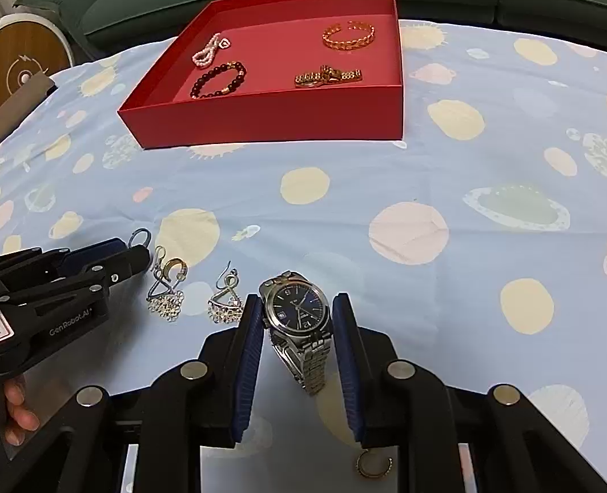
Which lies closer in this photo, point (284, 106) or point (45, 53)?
point (284, 106)

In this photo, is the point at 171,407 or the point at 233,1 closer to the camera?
the point at 171,407

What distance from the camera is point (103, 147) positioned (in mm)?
329

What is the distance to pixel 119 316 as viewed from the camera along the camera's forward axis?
8.56 inches

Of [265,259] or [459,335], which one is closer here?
[459,335]

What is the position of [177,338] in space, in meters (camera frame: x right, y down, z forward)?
(-0.076, 0.058, 0.202)

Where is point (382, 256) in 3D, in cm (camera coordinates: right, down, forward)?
(4.6, 0.6, 20.3)

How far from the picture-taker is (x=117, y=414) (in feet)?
0.214

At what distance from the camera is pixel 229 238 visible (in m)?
0.232

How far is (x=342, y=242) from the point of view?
0.213 meters

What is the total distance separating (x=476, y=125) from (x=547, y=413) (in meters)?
0.208

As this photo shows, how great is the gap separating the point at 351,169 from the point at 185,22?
3.265 feet

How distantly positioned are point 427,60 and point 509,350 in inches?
10.59

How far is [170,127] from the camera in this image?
27.2 cm

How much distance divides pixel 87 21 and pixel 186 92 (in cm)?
113.3

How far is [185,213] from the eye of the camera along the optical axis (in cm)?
25.2

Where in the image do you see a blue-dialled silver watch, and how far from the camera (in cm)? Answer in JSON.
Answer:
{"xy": [296, 315], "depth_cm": 11.9}

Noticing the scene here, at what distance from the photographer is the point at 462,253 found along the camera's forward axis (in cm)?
19.2
